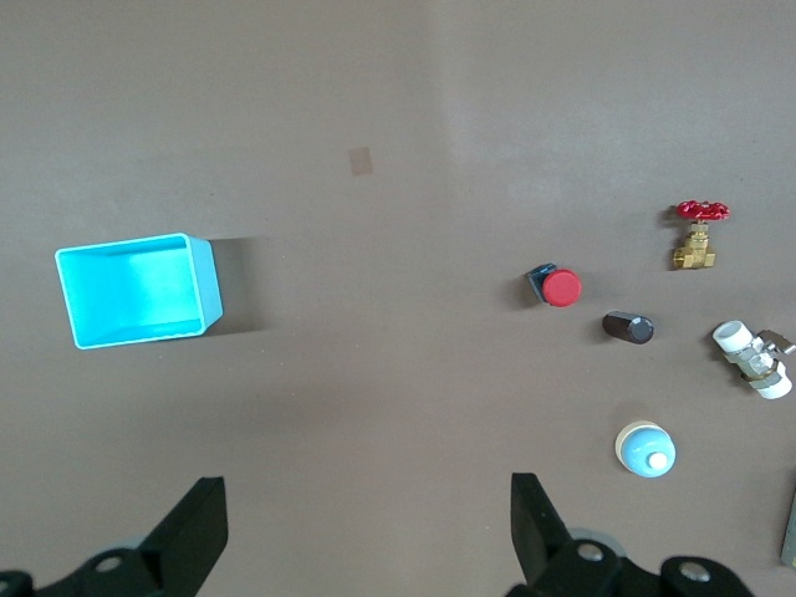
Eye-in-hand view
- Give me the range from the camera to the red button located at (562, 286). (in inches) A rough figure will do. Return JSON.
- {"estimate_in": 19}
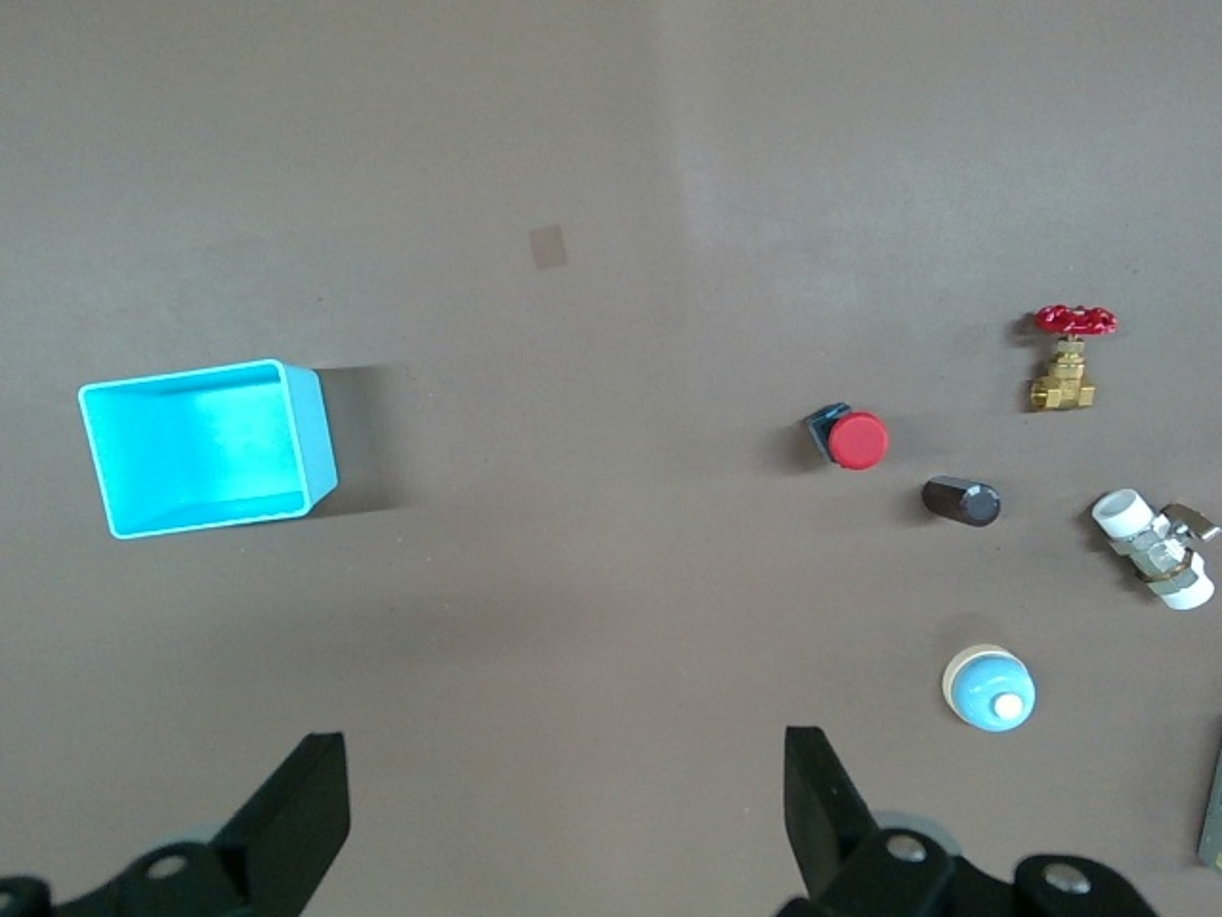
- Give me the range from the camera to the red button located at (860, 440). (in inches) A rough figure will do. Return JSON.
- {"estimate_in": 19}
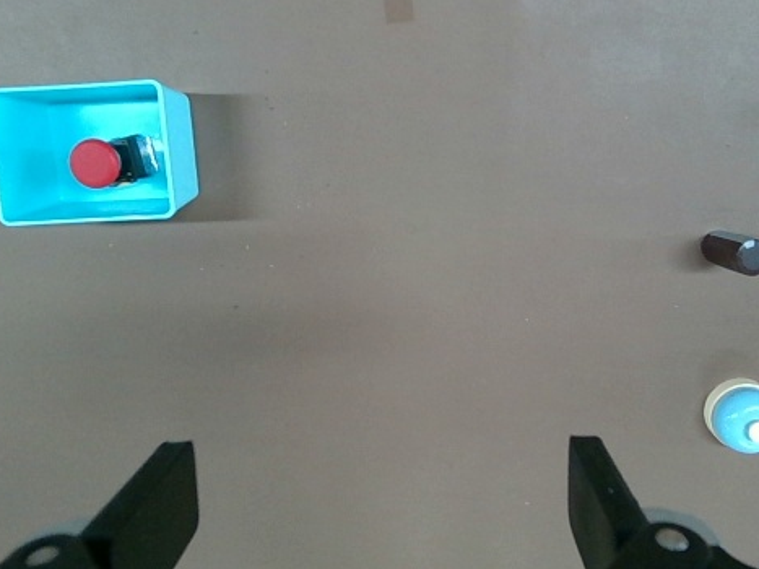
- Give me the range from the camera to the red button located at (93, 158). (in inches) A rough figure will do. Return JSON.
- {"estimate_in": 19}
